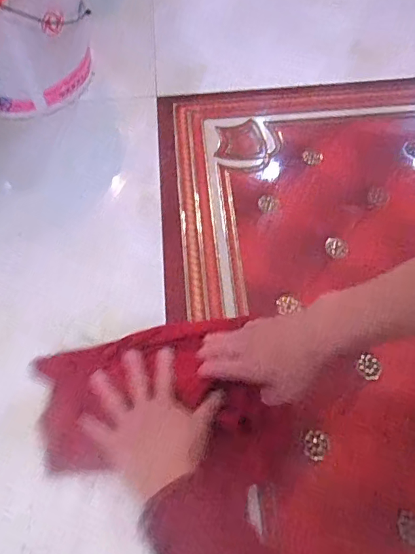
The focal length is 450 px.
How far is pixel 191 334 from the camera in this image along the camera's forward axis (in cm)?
55.5

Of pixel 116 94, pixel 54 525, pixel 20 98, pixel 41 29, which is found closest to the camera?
pixel 54 525

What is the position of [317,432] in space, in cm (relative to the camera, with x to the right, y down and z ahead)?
(12.2, 17.3, 54.7)

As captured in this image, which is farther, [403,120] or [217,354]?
[403,120]

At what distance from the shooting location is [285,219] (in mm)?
645

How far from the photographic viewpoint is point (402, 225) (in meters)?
0.644

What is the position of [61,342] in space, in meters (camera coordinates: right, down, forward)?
(-0.184, 0.081, 0.567)

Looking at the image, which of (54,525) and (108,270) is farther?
(108,270)

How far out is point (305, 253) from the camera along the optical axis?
629 mm

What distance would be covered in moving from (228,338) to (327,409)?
5.80 inches

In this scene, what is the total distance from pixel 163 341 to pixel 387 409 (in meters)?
0.267

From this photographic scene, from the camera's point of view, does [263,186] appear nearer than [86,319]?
No

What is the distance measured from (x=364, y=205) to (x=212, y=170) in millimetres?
227

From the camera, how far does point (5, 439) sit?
20.03 inches

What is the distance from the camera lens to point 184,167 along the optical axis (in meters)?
0.680

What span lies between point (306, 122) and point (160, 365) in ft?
1.466

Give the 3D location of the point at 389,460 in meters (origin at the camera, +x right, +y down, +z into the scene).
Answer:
(0.197, 0.196, 0.539)

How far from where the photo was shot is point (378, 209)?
657 millimetres

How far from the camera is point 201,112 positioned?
72.3cm

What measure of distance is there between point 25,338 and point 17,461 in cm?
14.4

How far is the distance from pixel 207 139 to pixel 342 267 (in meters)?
0.286

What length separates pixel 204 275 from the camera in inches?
24.35

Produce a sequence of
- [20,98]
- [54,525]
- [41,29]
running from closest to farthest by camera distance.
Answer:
[54,525], [41,29], [20,98]
